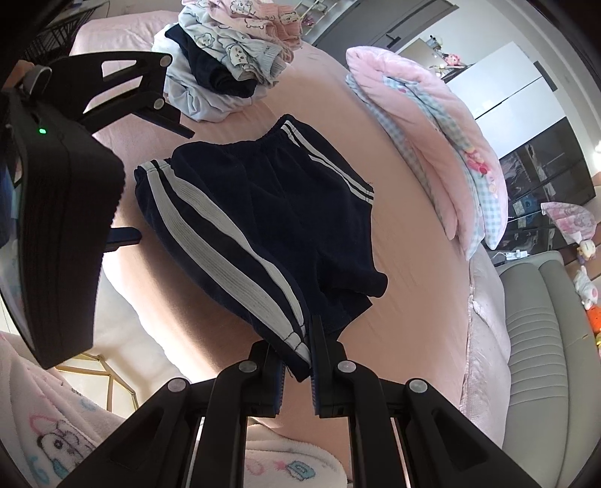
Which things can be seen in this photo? The photo shows a black gripper, striped dark shorts, a pile of folded clothes, a pink bed, a folded quilt, a grey-green padded seat and white cabinets.
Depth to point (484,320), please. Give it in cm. 62.9
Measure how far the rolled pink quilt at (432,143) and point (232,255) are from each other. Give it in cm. 81.0
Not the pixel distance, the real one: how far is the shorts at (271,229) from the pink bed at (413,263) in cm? 34.8
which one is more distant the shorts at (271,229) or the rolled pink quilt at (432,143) rolled pink quilt
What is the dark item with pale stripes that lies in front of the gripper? A pair of shorts
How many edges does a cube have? Twelve edges
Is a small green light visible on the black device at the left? Yes, it is.
